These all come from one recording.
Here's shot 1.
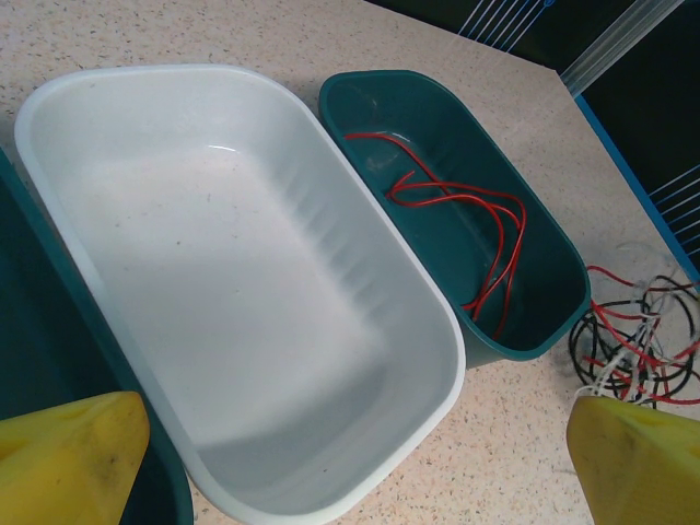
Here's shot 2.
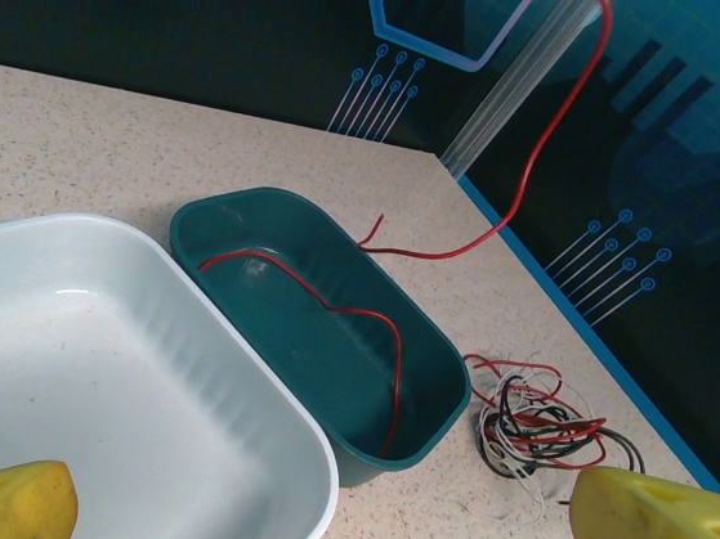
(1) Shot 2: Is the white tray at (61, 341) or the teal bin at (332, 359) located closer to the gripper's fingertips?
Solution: the white tray
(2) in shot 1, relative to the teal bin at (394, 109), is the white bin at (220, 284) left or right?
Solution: left
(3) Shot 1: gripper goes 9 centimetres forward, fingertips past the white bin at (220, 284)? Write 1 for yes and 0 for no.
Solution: 0
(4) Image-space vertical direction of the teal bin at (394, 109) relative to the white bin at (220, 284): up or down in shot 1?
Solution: up
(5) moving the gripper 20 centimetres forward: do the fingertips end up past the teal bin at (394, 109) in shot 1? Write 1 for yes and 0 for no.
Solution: 0
